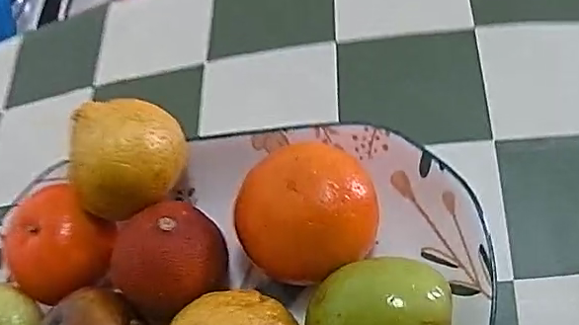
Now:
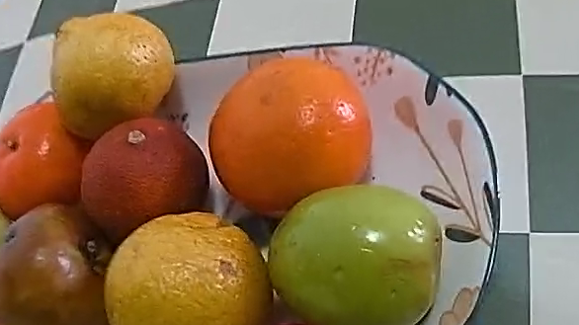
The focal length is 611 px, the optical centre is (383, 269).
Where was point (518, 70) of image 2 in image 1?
[490, 136]
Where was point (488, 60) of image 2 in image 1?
[463, 128]
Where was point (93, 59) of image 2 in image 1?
[119, 150]
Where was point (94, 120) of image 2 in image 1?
[116, 203]
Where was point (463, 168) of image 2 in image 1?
[459, 232]
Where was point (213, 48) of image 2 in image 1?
[210, 124]
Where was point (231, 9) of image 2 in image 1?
[216, 81]
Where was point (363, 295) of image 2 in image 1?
out of view
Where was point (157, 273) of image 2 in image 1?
out of view
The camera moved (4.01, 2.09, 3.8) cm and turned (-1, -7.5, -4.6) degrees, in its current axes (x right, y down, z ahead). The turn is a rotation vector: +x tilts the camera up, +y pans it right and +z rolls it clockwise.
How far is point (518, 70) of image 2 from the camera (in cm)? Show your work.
In image 1: (490, 136)
Lens distortion: too large to triangulate
Depth by eye ≈ 25.9 cm
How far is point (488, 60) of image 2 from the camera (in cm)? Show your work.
In image 1: (463, 128)
Lens distortion: too large to triangulate
Depth by eye ≈ 26.4 cm
